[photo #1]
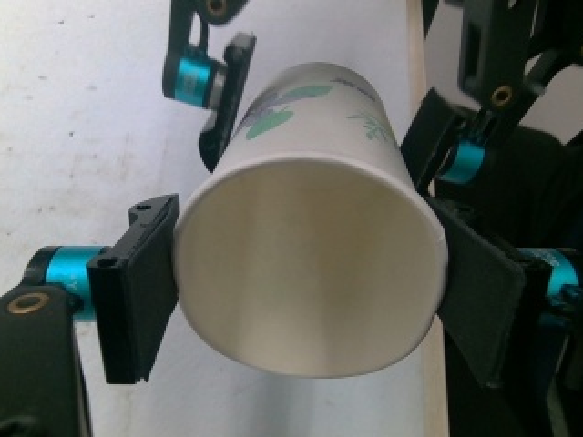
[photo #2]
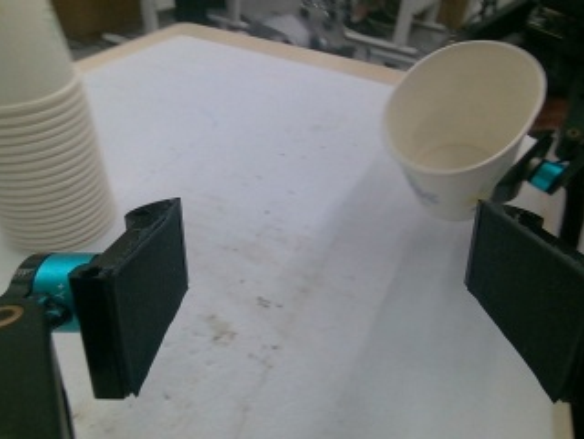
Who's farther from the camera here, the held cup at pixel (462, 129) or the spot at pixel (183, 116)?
The spot at pixel (183, 116).
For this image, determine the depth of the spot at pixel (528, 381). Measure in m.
About 0.214 metres.
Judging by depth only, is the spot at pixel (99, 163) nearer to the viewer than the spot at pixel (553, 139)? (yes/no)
No.
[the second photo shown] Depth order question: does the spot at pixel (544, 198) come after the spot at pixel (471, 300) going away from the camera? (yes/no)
Yes.
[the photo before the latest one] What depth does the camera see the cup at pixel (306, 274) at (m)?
About 0.088 metres.
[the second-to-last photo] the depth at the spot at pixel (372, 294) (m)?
About 0.087 metres.
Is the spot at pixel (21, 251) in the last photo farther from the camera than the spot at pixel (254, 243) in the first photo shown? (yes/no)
Yes.
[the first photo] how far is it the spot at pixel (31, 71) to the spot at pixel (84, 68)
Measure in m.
About 0.032 metres.
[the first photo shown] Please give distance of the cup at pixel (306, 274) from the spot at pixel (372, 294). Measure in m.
About 0.015 metres.
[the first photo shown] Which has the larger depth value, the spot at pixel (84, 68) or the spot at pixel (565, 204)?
The spot at pixel (565, 204).
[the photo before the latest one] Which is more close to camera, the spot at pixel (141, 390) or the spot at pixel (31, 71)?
The spot at pixel (141, 390).
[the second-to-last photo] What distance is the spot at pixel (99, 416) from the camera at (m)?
About 0.180 metres.
